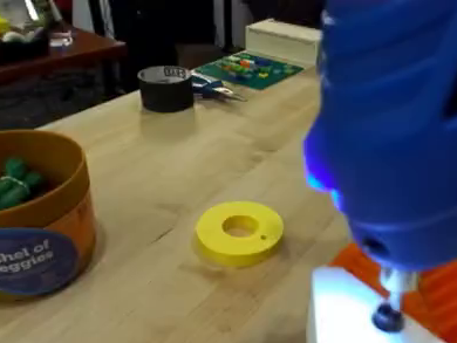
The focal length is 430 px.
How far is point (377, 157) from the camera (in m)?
0.101
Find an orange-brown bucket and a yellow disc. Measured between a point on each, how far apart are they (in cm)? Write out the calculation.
Orange-brown bucket: pixel (13, 252), depth ≈ 31.6 cm
Yellow disc: pixel (240, 226), depth ≈ 45.0 cm
Difference in the image plane ≈ 15.3 cm
Depth difference = 45.0 − 31.6 = 13.4 cm
Distance = √(difference in the image plane² + depth difference²) = √(15.3² + 13.4²) = 20.3 cm
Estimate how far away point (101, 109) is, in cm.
68.0
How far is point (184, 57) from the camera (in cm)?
186.0
